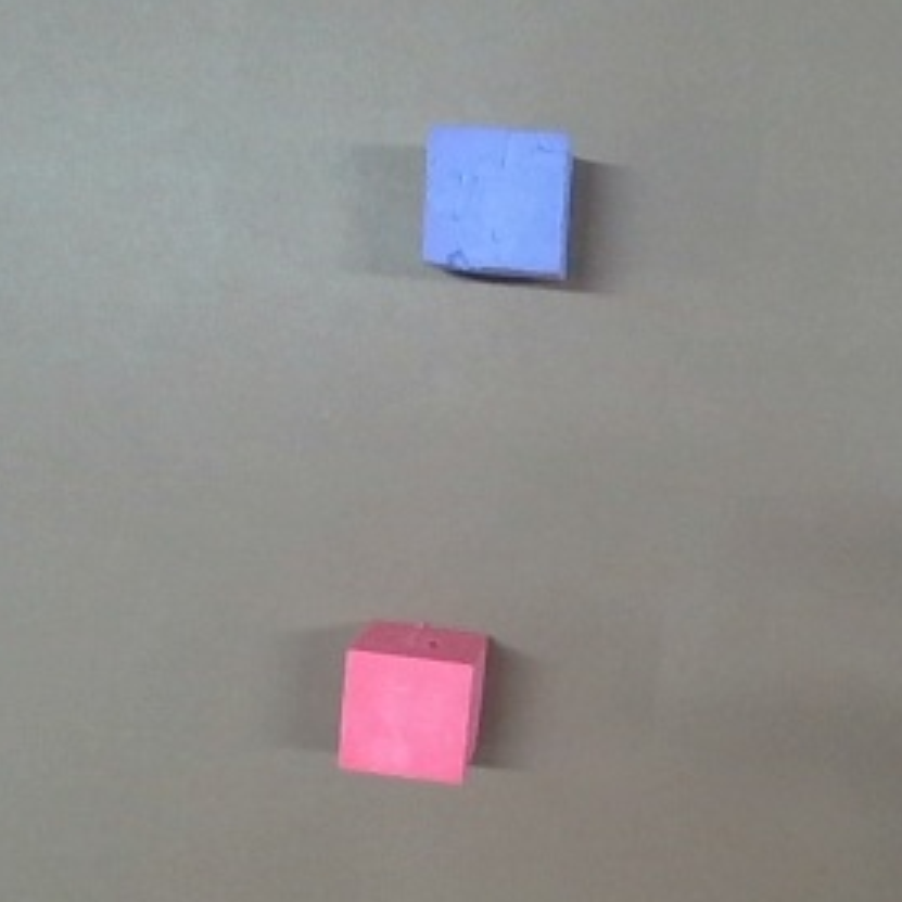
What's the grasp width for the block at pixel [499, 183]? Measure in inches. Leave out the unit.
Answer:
2.4
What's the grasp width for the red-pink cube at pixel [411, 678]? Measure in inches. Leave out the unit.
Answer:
2.5
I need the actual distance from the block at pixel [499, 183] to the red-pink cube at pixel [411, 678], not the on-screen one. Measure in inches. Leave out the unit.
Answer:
8.8
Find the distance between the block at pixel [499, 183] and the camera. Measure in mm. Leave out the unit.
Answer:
545
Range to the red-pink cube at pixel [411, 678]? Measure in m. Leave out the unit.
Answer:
0.584
